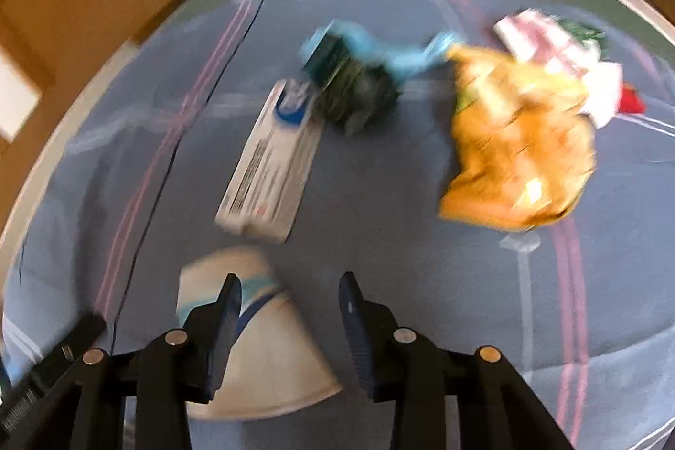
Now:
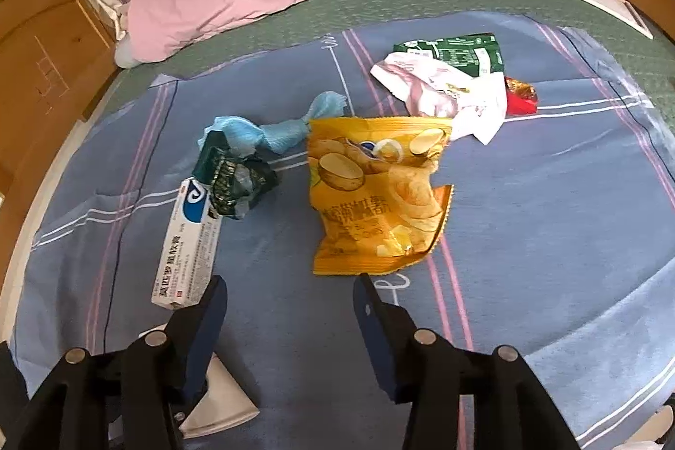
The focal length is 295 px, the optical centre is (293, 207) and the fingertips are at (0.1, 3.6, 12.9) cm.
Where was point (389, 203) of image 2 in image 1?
[540, 148]
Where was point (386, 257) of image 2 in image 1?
[523, 210]
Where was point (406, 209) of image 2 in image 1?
[557, 159]
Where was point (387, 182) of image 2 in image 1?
[544, 124]
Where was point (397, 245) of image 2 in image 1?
[537, 199]
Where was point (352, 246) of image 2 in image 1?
[493, 189]
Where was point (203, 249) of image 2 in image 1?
[297, 164]
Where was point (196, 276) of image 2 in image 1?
[286, 193]
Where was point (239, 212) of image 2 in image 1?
[349, 128]
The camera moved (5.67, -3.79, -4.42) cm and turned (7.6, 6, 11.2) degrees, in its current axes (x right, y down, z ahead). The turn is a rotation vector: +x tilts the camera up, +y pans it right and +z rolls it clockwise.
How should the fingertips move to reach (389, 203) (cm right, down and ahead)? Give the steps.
In image 1: (540, 148)
Lens distortion: too large to triangulate
Depth by eye ≈ 18.4 cm
Right of the camera ≈ 6.2 cm
Down from the camera ≈ -0.3 cm
From the fingertips = (right, down, depth) - fingertips = (6.2, -0.3, 18.4) - (0.1, 3.6, 12.9) = (6.1, -3.9, 5.5) cm
If I closed now, would that point be between the fingertips? no
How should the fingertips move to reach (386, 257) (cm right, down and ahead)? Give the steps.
In image 1: (523, 210)
Lens distortion: too large to triangulate
Depth by eye ≈ 19.5 cm
Right of the camera ≈ 6.5 cm
Down from the camera ≈ 3.5 cm
From the fingertips = (right, down, depth) - fingertips = (6.5, 3.5, 19.5) - (0.1, 3.6, 12.9) = (6.4, -0.1, 6.6) cm
If I closed now, would that point be between the fingertips? no
